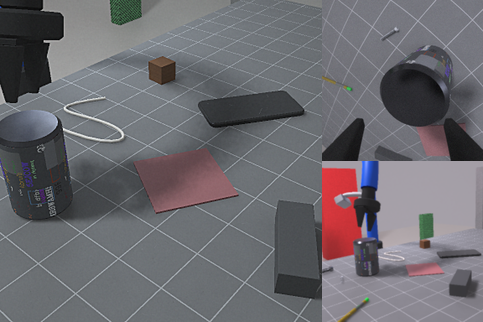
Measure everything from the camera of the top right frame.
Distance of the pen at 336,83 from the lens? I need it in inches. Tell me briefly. Close to 12.5 inches.
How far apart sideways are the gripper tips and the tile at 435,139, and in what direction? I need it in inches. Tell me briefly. Something like 2.8 inches right.
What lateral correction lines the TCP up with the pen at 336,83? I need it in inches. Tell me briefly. Roughly 6.8 inches left for the pen at 336,83.
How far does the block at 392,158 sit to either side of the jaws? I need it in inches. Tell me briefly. For the block at 392,158: 1.3 inches left.
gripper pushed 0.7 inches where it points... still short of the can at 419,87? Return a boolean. true
